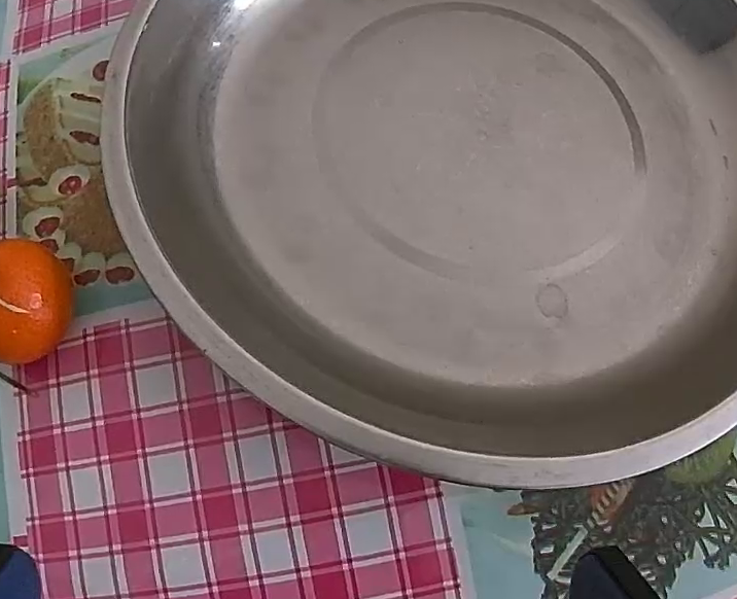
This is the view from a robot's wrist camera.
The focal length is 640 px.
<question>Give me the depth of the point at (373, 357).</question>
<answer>17.8 centimeters</answer>
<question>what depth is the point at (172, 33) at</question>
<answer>19.0 centimeters</answer>
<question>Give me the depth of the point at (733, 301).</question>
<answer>18.0 centimeters</answer>
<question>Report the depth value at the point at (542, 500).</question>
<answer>16.8 centimeters</answer>
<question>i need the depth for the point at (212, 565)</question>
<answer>15.9 centimeters</answer>
